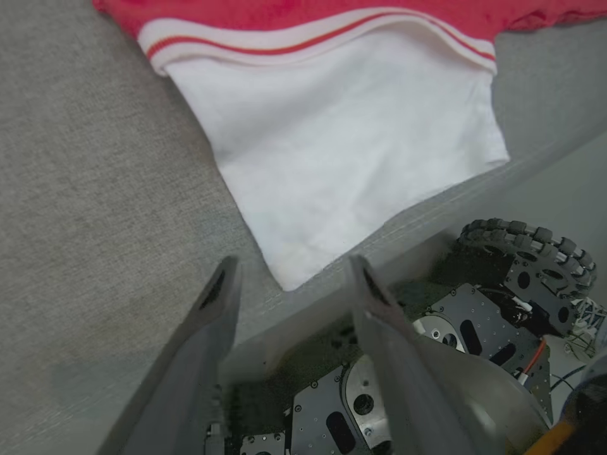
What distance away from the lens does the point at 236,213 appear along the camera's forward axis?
13.8 centimetres

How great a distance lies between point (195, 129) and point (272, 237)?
0.187 feet

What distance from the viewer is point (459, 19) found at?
154 mm

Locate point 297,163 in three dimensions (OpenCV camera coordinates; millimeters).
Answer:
(-3, -29, 145)

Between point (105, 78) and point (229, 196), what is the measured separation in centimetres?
6.5

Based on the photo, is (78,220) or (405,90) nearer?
(78,220)

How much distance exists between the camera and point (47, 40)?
0.108m

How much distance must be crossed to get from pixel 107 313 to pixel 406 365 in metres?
0.115

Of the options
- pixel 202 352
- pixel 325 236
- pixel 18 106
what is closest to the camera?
pixel 202 352

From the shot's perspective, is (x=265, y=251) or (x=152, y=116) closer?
(x=152, y=116)

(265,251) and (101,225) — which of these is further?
(265,251)

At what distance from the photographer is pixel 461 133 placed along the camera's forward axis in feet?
0.570

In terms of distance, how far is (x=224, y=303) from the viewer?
86 mm

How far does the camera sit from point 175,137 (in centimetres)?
12.6

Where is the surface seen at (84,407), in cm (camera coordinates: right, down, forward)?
(-9.0, 7.4, 12.6)

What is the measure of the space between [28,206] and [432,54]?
189mm

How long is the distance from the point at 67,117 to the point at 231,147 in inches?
2.40

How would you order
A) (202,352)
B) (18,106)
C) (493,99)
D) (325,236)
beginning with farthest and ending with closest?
(493,99)
(325,236)
(18,106)
(202,352)

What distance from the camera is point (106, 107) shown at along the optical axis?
4.59 inches

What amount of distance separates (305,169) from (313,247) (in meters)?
0.038

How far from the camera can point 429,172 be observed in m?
0.171

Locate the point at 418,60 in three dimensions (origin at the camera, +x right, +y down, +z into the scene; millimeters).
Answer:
(58, -84, 154)

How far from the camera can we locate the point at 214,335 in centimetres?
8.0
